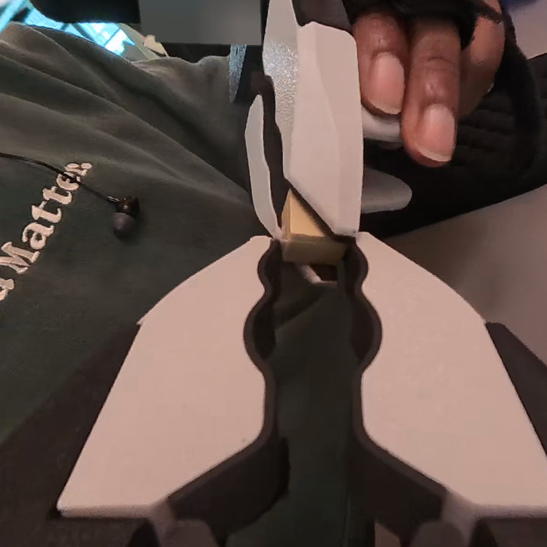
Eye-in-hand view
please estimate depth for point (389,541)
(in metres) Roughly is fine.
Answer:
Maybe 0.20 m.
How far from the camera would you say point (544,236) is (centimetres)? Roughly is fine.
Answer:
About 24 cm from the camera.
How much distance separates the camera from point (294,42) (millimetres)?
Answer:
Close to 128 mm.
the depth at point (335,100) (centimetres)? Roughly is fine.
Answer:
12 cm, roughly.
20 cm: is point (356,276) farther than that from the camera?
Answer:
No
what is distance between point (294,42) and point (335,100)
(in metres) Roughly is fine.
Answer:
It comes to 0.02 m.
